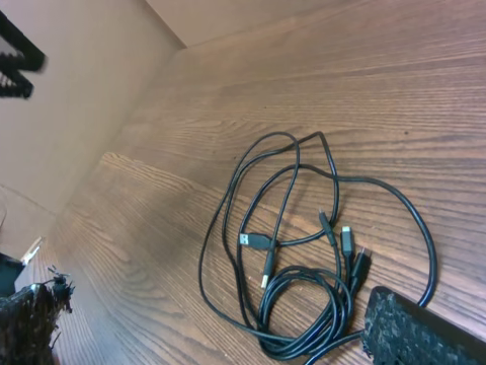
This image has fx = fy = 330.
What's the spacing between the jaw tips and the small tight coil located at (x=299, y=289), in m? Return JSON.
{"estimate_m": 0.243}
